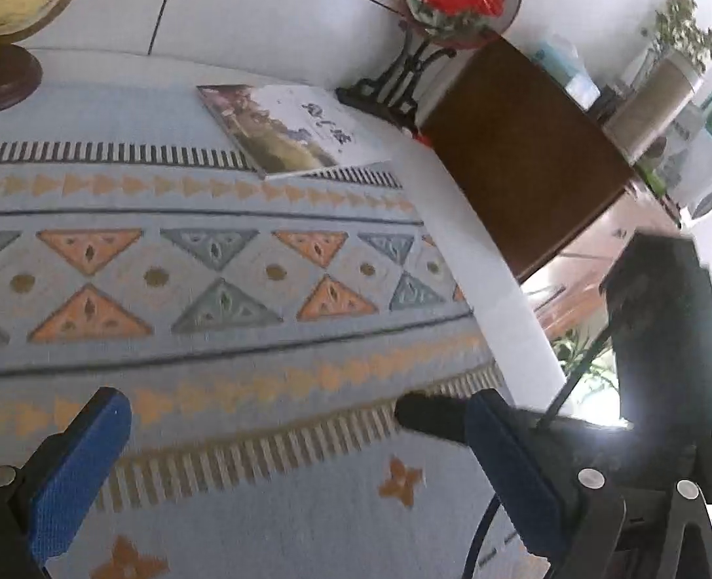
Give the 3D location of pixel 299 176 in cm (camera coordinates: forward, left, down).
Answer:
(41.5, 5.8, -12.1)

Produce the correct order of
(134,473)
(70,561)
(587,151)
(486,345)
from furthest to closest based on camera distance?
(587,151), (486,345), (134,473), (70,561)

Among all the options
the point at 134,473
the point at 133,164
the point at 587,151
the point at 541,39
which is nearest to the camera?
the point at 134,473

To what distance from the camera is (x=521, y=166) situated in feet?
1.89

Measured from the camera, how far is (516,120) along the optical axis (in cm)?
57.2

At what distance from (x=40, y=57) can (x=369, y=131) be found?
468 mm

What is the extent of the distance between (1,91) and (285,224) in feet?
1.06

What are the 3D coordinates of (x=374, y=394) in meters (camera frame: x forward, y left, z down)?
(0.312, -0.016, 0.083)

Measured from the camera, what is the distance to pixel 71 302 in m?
0.21

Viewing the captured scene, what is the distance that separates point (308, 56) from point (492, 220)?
0.38m

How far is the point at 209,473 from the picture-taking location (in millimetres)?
211

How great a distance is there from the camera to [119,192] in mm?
279

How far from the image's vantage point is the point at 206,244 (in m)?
0.30

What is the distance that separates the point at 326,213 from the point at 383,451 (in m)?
0.24

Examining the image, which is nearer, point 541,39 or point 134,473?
point 134,473

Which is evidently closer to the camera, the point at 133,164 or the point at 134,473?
the point at 134,473

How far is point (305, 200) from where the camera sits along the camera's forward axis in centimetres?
39.8

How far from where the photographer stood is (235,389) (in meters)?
0.25

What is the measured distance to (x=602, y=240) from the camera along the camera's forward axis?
602 millimetres

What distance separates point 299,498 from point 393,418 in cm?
10.5

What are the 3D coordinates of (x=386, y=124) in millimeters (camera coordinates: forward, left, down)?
(619, -56, -266)

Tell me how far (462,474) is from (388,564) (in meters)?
0.11

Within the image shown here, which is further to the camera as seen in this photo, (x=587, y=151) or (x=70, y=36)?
(x=587, y=151)
